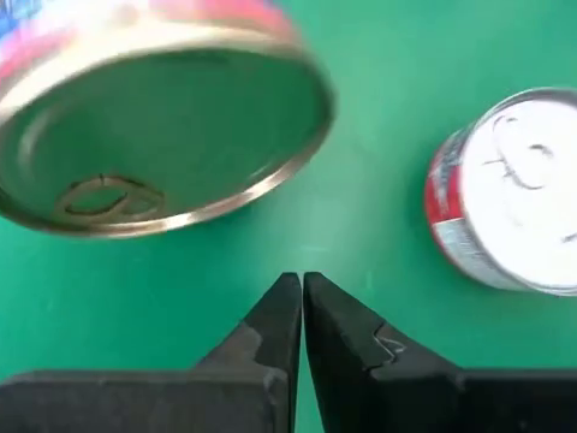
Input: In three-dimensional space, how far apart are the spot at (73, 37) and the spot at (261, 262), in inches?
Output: The distance is about 5.0 inches.
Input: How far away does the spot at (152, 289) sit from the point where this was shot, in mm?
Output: The spot at (152, 289) sits about 169 millimeters away.
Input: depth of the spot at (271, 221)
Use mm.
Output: Approximately 180 millimeters.
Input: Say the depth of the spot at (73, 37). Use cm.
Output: Roughly 6.2 centimeters from the viewpoint.
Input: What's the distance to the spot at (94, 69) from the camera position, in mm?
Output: Somewhere near 63 millimeters.
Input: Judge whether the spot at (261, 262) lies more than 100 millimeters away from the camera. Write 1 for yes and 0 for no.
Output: 1
